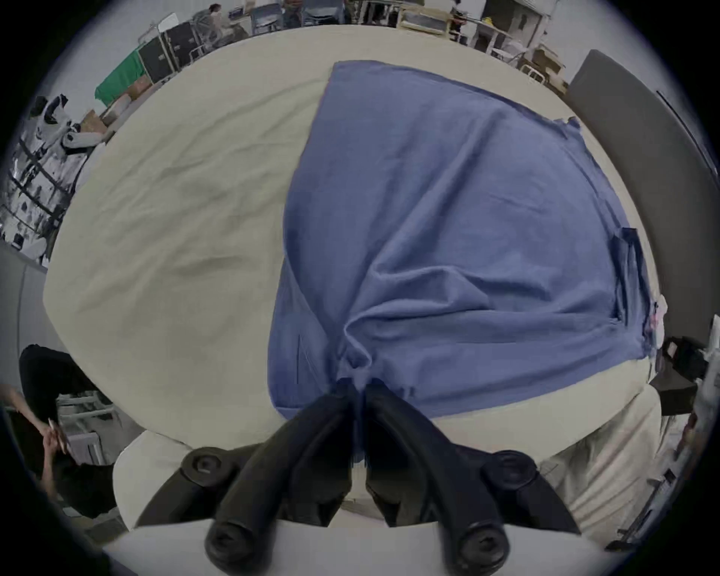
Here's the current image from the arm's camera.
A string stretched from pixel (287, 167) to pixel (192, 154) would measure 14.4 cm.
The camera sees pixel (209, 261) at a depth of 14.3 cm.
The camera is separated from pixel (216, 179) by 15.7 cm.
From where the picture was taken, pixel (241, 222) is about 14.8 cm away.
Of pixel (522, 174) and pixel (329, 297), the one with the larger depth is pixel (522, 174).
